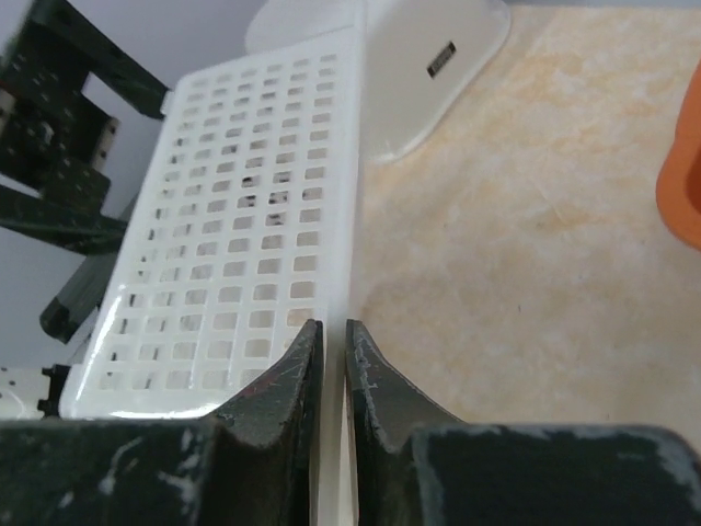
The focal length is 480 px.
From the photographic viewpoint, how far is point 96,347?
180mm

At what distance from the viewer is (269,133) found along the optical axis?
213 millimetres

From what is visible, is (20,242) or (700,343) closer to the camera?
(700,343)

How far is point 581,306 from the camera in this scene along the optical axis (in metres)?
0.39

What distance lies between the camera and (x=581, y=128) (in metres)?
0.47

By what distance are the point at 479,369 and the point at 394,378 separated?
1.129 feet

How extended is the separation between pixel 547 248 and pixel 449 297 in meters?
0.10

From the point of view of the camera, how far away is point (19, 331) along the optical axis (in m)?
0.79

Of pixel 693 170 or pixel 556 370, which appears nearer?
pixel 693 170

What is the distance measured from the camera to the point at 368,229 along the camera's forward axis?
1.891ft

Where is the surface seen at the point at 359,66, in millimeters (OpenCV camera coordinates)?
(4, -93, 223)

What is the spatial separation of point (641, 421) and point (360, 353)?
31.3 centimetres

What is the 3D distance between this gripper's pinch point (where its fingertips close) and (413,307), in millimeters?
346

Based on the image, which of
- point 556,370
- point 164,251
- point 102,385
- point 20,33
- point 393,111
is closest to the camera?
point 102,385

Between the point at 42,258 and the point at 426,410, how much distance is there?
0.86 metres

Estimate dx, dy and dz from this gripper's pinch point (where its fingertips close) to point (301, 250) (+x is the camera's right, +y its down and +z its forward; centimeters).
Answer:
(-1.5, -2.6, 3.4)

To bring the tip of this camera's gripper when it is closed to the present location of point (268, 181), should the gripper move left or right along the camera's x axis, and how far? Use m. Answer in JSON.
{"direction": "left", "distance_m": 0.030}

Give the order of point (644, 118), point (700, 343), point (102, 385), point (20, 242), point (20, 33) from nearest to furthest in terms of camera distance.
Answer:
1. point (102, 385)
2. point (20, 33)
3. point (700, 343)
4. point (644, 118)
5. point (20, 242)

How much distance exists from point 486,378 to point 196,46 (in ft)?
2.26

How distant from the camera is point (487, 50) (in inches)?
22.88

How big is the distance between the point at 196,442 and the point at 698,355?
1.294 feet

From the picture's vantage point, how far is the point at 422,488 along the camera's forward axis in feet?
0.10

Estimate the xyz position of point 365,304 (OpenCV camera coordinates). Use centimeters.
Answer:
(1.6, 4.5, 52.6)

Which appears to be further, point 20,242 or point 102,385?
point 20,242

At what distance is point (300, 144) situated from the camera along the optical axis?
0.21 meters

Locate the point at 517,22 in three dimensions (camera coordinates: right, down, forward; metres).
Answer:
(0.210, -0.302, 0.593)

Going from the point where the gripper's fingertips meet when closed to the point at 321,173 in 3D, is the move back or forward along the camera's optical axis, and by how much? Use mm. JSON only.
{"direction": "forward", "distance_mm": 48}
